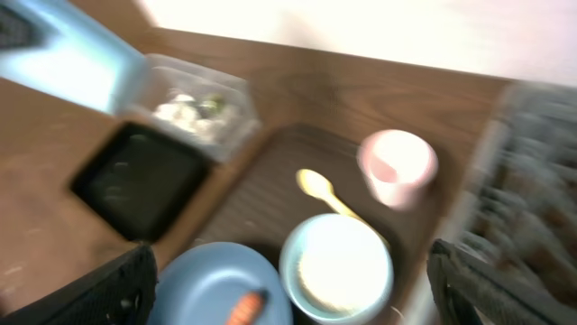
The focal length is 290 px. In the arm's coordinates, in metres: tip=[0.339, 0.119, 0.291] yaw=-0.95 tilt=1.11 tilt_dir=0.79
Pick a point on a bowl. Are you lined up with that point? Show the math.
Bowl: pixel (329, 228)
Where the gripper would land if lowered vertically: below the picture
Gap right in the picture ~ -0.030 m
Gap up in the picture ~ 0.128 m
Picture right, in the arm's axes = (cos(yaw), sin(yaw)) = (cos(-0.95), sin(-0.95)) = (0.582, -0.813)
Picture up, in the arm's axes = (-sin(yaw), cos(yaw)) = (0.813, 0.582)
Move = gap right * picture right + gap up * picture up = -0.030 * (0.582, -0.813) + 0.128 * (0.813, 0.582) = (0.087, 0.099) m
Goal = tip + move = (0.339, 0.119) + (0.087, 0.099) = (0.426, 0.218) m
Length of the move = sqrt(0.087**2 + 0.099**2) = 0.132 m
Lined up (within 0.02 m)? 0.132 >= 0.02, so no
